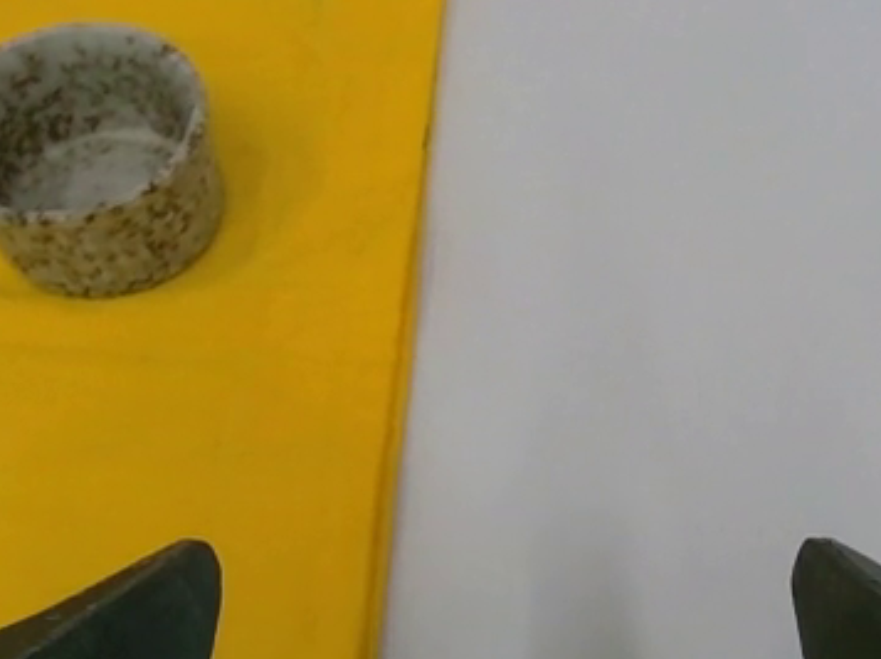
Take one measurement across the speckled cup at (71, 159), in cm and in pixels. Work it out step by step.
Physical span ≈ 7.5 cm
Opposite edges: (46, 31), (98, 295)
Span in the image = sqrt((98 - 46)^2 + (295 - 31)^2) = 269 px
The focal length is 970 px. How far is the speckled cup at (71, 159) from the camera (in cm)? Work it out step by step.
Distance from the camera = focal length * physical span / span in the image = 970 * 7.5 / 269 = 27.0 cm
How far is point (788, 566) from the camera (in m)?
0.244
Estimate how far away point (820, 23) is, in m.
0.340
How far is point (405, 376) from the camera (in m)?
0.263
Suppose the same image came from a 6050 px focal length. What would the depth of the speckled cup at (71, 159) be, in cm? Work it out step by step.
Distance from the camera = focal length * physical span / span in the image = 6050 * 7.5 / 269 = 168.7 cm
